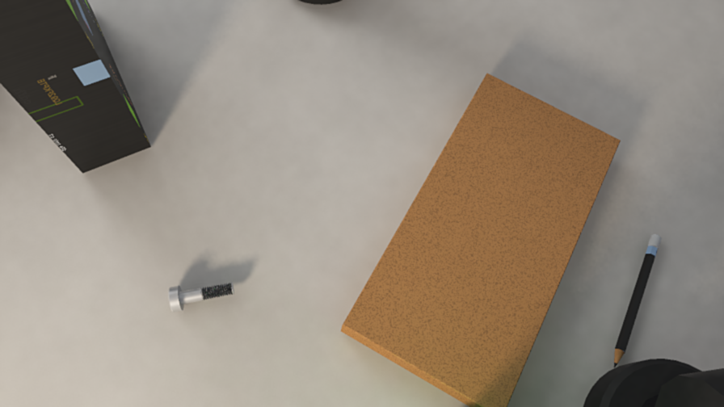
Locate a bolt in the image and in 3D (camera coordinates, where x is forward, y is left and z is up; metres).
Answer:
[196, 295], at (0.417, 0.123, -0.068)

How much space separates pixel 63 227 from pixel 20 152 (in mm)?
80

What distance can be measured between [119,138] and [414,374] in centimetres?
29.4

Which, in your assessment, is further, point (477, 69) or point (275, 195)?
point (477, 69)

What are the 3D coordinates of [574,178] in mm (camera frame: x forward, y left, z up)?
(462, -176, 21)

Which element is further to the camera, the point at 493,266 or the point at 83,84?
the point at 493,266

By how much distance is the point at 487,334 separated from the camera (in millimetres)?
408

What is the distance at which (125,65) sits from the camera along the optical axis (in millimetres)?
502

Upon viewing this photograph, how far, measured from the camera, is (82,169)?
0.455 m

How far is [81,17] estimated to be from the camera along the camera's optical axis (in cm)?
36.1

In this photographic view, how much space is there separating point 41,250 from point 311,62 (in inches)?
10.86

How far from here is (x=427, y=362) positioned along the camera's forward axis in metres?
0.397

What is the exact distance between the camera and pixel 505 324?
0.411m

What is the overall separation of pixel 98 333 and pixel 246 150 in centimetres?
18.3

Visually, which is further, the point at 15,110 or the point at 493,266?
the point at 15,110

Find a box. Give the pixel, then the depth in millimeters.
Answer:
(484, 245), 433 millimeters

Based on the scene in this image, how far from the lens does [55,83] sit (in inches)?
14.20

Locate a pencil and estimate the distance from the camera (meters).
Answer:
(637,297), 0.450 meters

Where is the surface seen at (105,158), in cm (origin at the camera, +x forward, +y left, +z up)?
(45.7, 21.0, 3.7)

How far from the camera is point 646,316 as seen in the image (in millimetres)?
452
